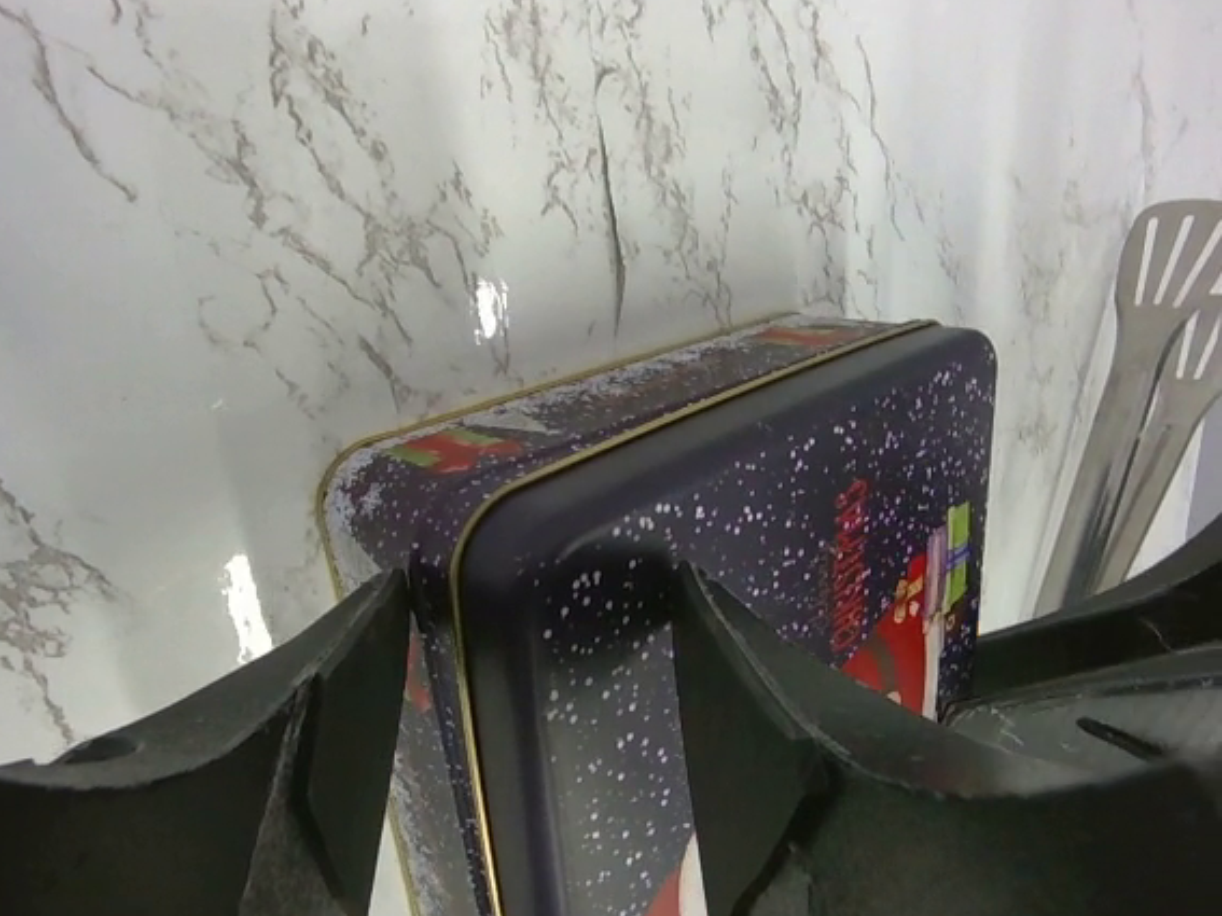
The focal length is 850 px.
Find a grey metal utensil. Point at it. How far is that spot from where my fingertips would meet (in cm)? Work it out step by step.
Where the fingertips would meet: pixel (535, 591), depth ≈ 14.9 cm
Grey metal utensil: pixel (1171, 261), depth ≈ 40.1 cm
Ahead = object depth - fingertip depth = 40.1 - 14.9 = 25.2 cm
Right of the fingertips ≈ 30.2 cm
Down from the fingertips ≈ -12.6 cm
Distance = √(ahead² + right² + down²) = √(25.2² + 30.2² + (-12.6)²) = 41.3 cm
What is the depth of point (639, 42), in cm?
20.7
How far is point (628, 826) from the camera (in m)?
0.157
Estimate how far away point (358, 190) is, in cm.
17.1
